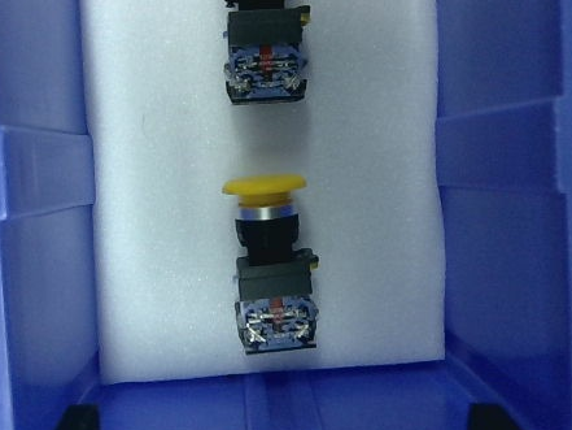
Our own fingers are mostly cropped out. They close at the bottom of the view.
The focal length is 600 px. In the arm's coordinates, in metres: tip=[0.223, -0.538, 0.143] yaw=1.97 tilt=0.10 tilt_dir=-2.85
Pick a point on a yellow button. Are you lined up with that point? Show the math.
Yellow button: pixel (269, 263)
Going straight down, the gripper lands at: (269, 325)
Offset right in the image ≈ 0.000 m
Offset up in the image ≈ 0.028 m
Image right, in the arm's axes = (cos(yaw), sin(yaw)) = (cos(1.97), sin(1.97)) = (-0.389, 0.921)
Image up, in the arm's axes = (-sin(yaw), cos(yaw)) = (-0.921, -0.389)
Move = offset right × image right + offset up × image up = 0.000 × (-0.389, 0.921) + 0.028 × (-0.921, -0.389) = (-0.026, -0.011) m
Goal = tip + move = (0.223, -0.538) + (-0.026, -0.011) = (0.197, -0.549) m
Length of the move = √((-0.026)² + (-0.011)²) = 0.028 m
Lined up (within 0.02 m)? 0.028 ≥ 0.02, so no
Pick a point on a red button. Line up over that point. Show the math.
Red button: pixel (263, 9)
Going straight down, the gripper lands at: (269, 325)
Offset right in the image ≈ 0.000 m
Offset up in the image ≈ 0.140 m
Image right, in the arm's axes = (cos(yaw), sin(yaw)) = (cos(1.97), sin(1.97)) = (-0.389, 0.921)
Image up, in the arm's axes = (-sin(yaw), cos(yaw)) = (-0.921, -0.389)
Move = offset right × image right + offset up × image up = 0.000 × (-0.389, 0.921) + 0.140 × (-0.921, -0.389) = (-0.129, -0.054) m
Goal = tip + move = (0.223, -0.538) + (-0.129, -0.054) = (0.094, -0.592) m
Length of the move = √((-0.129)² + (-0.054)²) = 0.140 m
Lined up before moving (within 0.02 m)? 0.140 ≥ 0.02, so no
